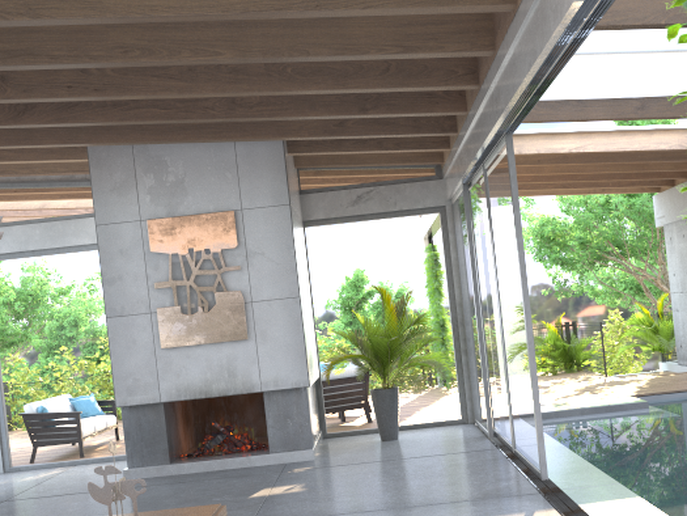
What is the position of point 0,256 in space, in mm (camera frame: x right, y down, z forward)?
(-4205, -17, 14350)

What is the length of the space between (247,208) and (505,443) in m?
3.59

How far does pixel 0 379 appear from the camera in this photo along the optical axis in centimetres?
1430

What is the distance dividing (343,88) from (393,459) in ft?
13.1

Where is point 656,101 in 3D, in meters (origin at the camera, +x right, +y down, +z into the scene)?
(3.46, -1.72, 12.93)

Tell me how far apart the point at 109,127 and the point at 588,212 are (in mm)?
12598

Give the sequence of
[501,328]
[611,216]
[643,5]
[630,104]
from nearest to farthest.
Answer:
[643,5], [501,328], [630,104], [611,216]

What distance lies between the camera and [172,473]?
39.6 feet

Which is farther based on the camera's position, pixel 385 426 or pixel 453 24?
pixel 385 426

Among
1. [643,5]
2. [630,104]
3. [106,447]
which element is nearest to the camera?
[643,5]

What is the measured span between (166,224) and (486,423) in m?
4.04

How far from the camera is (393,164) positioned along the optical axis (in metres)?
13.8

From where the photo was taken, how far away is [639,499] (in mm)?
7743

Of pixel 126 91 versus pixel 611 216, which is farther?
pixel 611 216

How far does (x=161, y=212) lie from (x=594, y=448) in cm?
502

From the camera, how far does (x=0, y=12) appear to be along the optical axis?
693 centimetres

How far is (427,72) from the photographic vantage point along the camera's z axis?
363 inches

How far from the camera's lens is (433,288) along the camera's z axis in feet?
46.7

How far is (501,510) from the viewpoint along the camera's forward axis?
7909 mm

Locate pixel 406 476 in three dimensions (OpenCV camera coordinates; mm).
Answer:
(553, 1917, 10102)

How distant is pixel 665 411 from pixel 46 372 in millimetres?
7512

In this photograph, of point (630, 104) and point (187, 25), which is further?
point (630, 104)

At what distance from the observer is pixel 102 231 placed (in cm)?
1220
